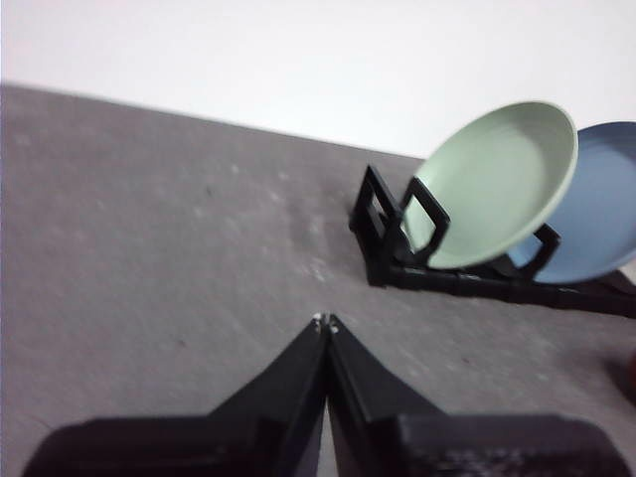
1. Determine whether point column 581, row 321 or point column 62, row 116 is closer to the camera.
Point column 581, row 321
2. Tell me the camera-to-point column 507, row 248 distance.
~38.5 centimeters
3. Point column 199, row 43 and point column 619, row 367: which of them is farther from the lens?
Point column 199, row 43
